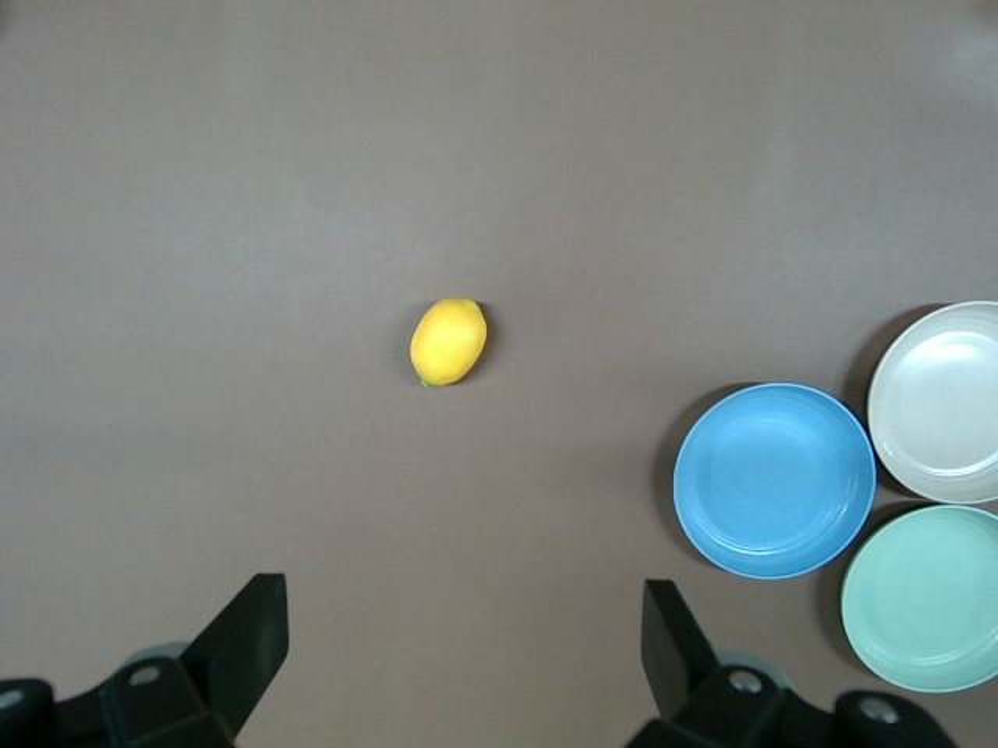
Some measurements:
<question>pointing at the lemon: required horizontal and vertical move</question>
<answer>left 0.040 m, up 0.066 m</answer>
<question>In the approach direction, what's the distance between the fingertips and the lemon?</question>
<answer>0.380 m</answer>
